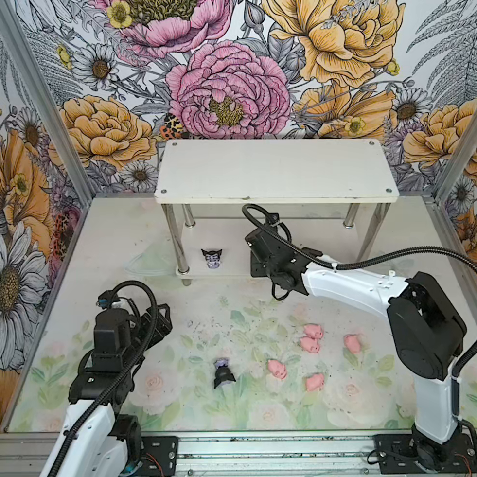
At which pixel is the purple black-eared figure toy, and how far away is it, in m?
(213, 258), 0.927 m
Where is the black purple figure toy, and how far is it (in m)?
(222, 374), 0.838 m
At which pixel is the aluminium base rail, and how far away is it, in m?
(237, 454), 0.767 m
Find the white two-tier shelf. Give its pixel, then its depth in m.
(188, 174), 0.796 m
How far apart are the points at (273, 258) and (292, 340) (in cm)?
30.2
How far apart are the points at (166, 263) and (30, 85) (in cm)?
56.6
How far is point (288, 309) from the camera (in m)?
0.97
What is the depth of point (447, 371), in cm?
52.7
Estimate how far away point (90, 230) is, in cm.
113.4
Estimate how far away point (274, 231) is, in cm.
72.9
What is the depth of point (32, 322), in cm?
95.1
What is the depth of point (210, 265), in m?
0.95
